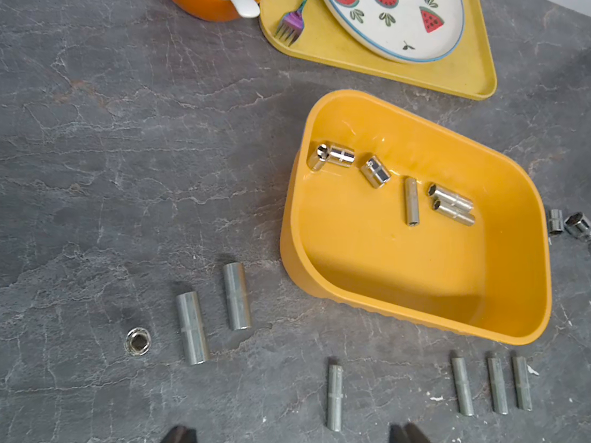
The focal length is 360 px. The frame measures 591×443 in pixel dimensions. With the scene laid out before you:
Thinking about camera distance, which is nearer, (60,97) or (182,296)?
(182,296)

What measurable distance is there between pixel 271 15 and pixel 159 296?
0.922 ft

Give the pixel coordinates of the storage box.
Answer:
(392, 300)

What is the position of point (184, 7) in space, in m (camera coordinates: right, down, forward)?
(-0.099, -0.177, 0.326)

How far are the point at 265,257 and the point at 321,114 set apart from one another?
0.12m

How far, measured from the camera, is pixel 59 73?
11.24 inches

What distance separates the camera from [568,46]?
1.902ft

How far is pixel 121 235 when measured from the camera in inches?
10.50

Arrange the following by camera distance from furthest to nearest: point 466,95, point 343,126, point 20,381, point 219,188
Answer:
point 466,95, point 343,126, point 219,188, point 20,381

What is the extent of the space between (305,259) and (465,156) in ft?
0.66

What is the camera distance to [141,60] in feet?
1.03

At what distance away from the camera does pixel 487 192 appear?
372 millimetres

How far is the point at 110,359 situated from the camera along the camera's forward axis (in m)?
0.24

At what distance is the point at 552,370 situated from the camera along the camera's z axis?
375 mm

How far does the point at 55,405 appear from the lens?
0.22 metres

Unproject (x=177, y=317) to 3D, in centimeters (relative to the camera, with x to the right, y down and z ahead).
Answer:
(-8.8, 6.7, 26.3)

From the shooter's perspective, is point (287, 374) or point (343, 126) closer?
point (287, 374)

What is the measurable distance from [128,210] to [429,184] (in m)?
0.29
